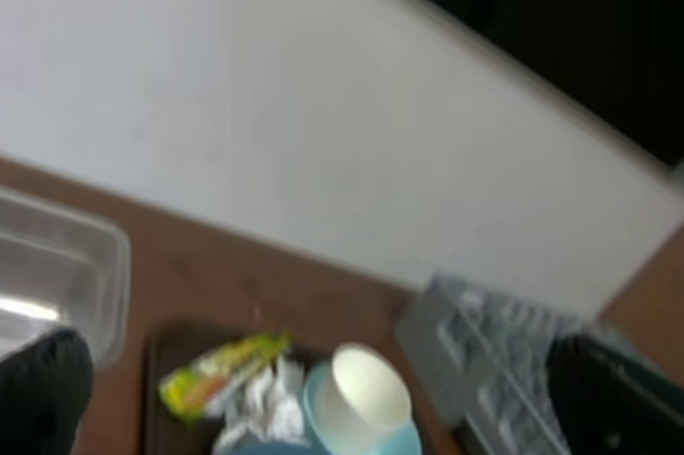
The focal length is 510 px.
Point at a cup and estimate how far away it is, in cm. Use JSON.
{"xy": [363, 407], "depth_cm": 42.1}
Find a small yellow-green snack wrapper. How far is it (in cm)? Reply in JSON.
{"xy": [198, 388], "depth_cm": 40.9}
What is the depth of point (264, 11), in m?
0.562
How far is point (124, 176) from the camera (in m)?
0.616
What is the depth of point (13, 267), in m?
0.392
